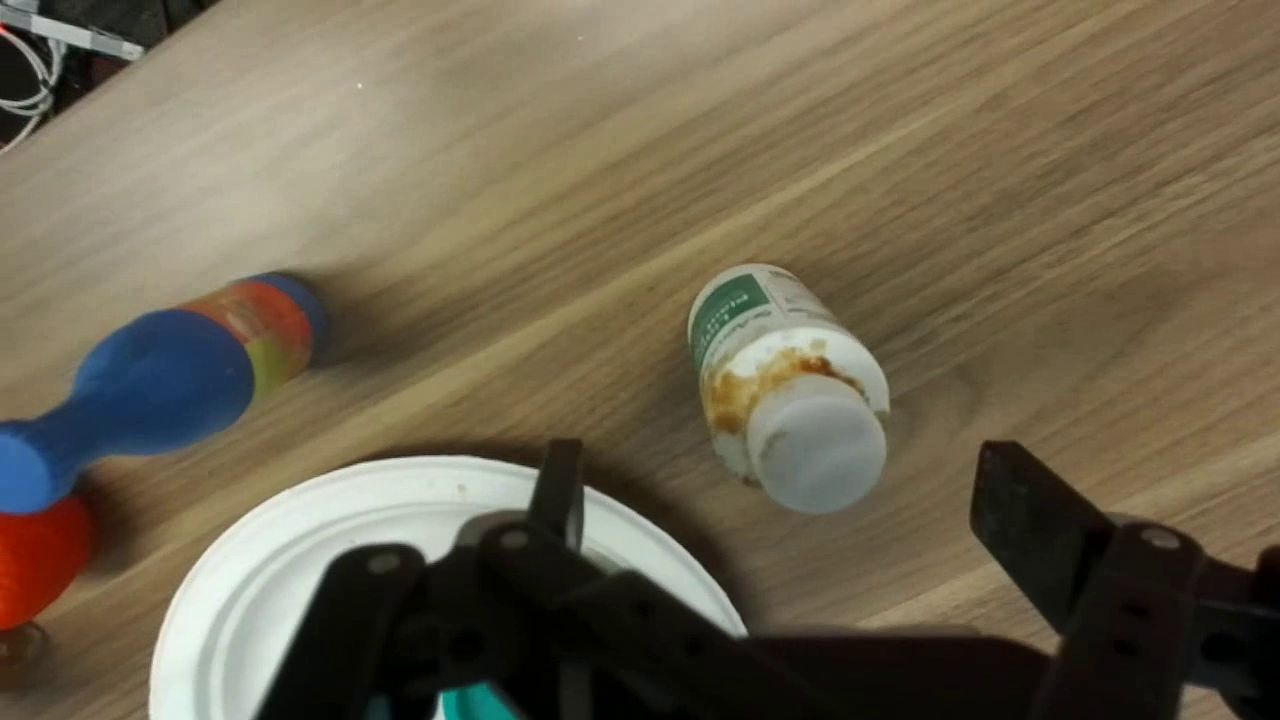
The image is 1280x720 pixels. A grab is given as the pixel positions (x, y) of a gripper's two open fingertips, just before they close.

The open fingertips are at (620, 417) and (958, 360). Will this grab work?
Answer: Yes

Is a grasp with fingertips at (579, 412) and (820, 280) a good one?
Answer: No

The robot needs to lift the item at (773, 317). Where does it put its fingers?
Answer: [[665, 448], [908, 324]]

